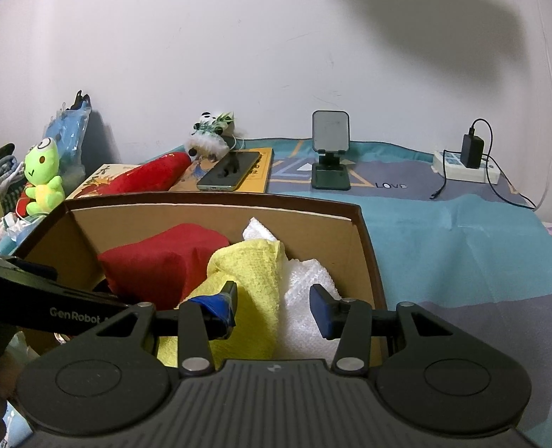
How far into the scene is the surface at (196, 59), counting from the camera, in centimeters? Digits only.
47.3
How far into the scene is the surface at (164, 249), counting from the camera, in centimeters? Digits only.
16.7
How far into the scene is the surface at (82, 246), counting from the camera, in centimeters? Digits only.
25.3
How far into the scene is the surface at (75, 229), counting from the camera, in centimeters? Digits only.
23.9
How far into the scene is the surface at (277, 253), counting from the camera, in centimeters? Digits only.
16.6
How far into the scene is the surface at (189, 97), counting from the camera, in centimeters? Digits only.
52.8
